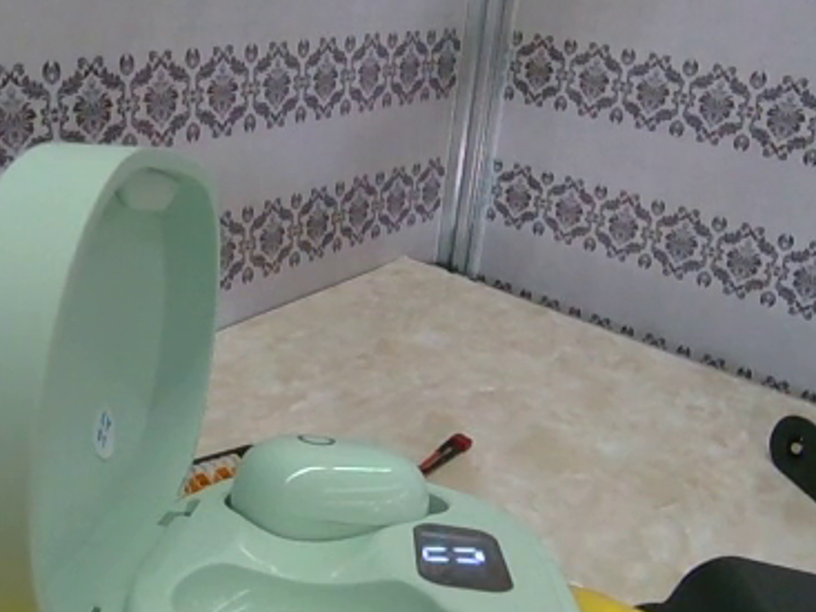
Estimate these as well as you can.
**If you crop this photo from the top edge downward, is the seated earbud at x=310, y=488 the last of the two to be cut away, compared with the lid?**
yes

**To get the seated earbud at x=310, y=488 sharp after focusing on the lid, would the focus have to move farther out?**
yes

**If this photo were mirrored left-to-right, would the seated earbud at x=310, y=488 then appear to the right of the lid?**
no

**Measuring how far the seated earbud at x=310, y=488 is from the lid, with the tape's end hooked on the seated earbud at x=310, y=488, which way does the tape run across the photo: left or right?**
left

